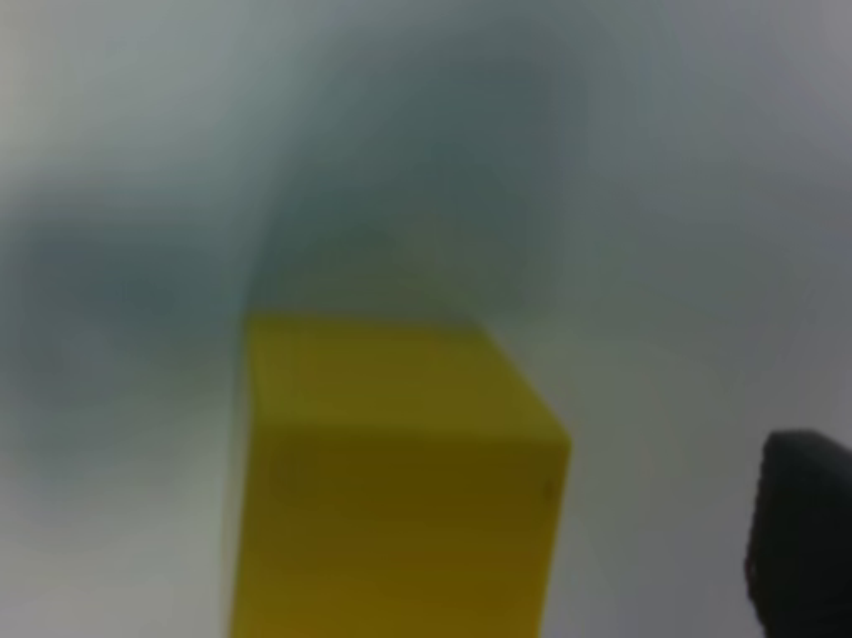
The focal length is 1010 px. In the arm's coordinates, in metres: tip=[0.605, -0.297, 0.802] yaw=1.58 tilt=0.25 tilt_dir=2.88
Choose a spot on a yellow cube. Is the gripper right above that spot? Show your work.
Yellow cube: at (395, 480)
Spot straight below the gripper: (342, 491)
Gap right in the image ~ 0.005 m
Gap up in the image ~ 0.003 m
Image right, in the arm's axes = (cos(yaw), sin(yaw)) = (cos(1.58), sin(1.58)) = (-0.009, 1.000)
Image up, in the arm's axes = (-sin(yaw), cos(yaw)) = (-1.000, -0.009)
Move = gap right * image right + gap up * image up = 0.005 * (-0.009, 1.000) + 0.003 * (-1.000, -0.009) = (-0.003, 0.005) m
Target = tip + move = (0.605, -0.297) + (-0.003, 0.005) = (0.602, -0.292) m
Distance to move = sqrt((-0.003)**2 + 0.005**2) = 0.006 m
Lined up (within 0.02 m)? 0.006 < 0.02, so yes
